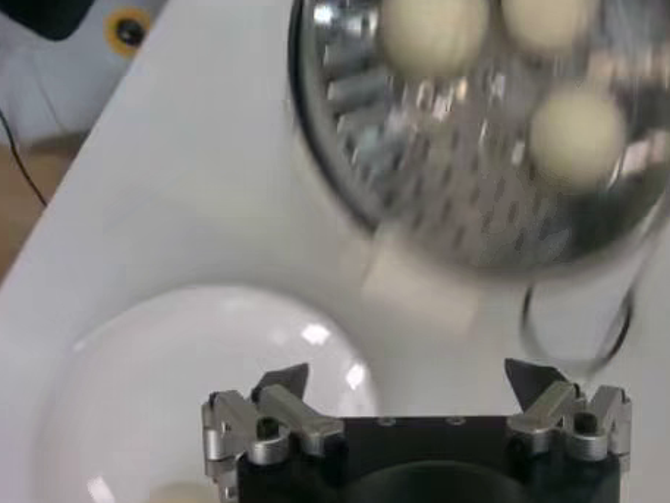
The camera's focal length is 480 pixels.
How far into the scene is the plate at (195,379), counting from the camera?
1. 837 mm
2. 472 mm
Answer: 2.
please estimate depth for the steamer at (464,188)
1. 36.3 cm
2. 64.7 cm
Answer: 1.
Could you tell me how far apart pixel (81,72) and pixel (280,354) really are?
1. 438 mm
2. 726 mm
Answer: 2.
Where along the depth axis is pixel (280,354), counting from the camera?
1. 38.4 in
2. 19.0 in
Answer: 2.
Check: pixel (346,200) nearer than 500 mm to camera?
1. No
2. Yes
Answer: 2.
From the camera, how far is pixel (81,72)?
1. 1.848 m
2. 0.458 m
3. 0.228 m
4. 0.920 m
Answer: 4.
